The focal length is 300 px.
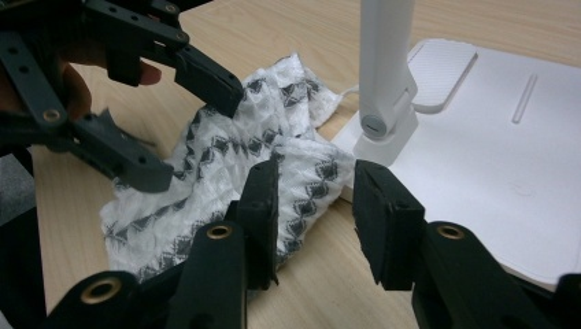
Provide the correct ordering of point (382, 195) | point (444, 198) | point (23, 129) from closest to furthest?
point (382, 195)
point (23, 129)
point (444, 198)

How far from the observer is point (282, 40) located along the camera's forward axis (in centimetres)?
31.4

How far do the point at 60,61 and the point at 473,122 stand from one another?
233mm

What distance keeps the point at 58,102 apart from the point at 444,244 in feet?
0.468

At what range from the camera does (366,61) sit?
128mm

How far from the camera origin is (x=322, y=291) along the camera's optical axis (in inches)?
5.35

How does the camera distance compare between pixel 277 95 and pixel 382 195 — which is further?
pixel 277 95

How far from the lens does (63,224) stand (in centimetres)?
18.2

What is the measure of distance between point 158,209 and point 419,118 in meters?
0.158

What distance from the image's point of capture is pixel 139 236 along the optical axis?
0.478 feet

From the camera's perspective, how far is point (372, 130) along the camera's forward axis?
0.152 m

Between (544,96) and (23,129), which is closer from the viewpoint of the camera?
(23,129)

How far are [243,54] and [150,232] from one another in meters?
0.217

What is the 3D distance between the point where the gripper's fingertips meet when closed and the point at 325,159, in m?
0.030

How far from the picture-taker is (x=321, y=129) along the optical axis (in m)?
0.211

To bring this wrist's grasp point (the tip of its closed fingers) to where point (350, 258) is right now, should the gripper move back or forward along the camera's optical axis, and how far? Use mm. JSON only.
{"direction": "forward", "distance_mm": 33}

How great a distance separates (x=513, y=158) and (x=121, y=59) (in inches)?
8.43

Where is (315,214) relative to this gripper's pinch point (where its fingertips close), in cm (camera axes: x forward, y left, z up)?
(2.9, -0.3, -1.7)

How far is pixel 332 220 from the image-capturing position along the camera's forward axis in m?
0.161

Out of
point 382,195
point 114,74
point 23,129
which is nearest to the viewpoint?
point 382,195

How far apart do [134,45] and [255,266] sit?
0.456 ft

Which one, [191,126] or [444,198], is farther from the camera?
[191,126]

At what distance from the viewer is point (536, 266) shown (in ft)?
0.385

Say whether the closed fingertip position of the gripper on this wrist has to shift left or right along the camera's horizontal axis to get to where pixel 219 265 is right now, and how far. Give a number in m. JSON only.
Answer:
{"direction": "left", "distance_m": 0.022}

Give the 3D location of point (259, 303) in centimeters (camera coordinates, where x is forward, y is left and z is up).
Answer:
(13.6, 1.4, -6.4)

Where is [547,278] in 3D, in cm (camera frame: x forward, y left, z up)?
(11.5, -10.0, -4.4)

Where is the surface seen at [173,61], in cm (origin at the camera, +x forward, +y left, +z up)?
(16.1, 6.3, 5.6)
